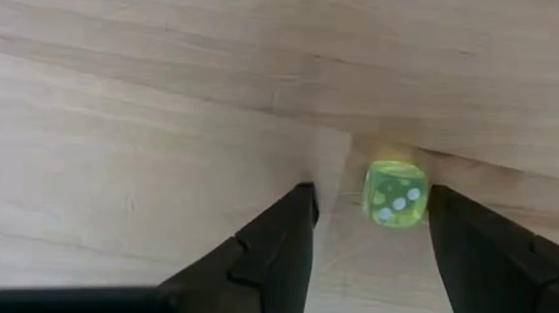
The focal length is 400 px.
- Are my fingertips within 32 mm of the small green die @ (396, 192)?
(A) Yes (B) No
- A
